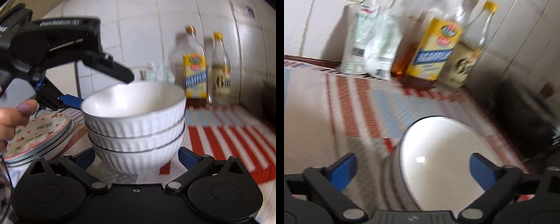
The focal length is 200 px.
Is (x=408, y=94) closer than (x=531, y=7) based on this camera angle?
Yes

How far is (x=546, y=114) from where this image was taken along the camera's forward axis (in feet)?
1.453

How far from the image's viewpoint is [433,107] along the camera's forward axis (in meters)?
0.424

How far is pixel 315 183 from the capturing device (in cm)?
7.2

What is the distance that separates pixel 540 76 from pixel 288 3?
93.5 cm

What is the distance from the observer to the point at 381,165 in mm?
255

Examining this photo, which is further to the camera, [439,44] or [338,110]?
[439,44]

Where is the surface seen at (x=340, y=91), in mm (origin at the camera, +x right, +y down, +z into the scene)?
(-137, -35, 321)

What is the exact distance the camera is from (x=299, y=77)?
0.961ft

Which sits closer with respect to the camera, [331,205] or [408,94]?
[331,205]

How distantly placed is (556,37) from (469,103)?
0.516 meters

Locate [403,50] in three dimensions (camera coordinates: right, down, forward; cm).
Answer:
(-4.0, -13.4, 42.4)

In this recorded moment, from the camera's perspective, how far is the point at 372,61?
36.3 centimetres

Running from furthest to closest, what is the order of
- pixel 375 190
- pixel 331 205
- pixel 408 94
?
pixel 408 94 > pixel 375 190 > pixel 331 205

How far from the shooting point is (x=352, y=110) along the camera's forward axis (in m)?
0.301

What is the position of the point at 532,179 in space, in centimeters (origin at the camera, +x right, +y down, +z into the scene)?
(5.1, 3.1, 8.0)

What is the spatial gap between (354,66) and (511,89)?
1.304ft

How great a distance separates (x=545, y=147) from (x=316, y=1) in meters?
0.632

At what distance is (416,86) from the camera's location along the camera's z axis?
0.438m

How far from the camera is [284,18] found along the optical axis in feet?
0.901

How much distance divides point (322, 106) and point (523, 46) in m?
0.628

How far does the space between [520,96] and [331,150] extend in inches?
17.61

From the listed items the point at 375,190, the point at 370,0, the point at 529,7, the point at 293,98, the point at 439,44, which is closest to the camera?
the point at 375,190
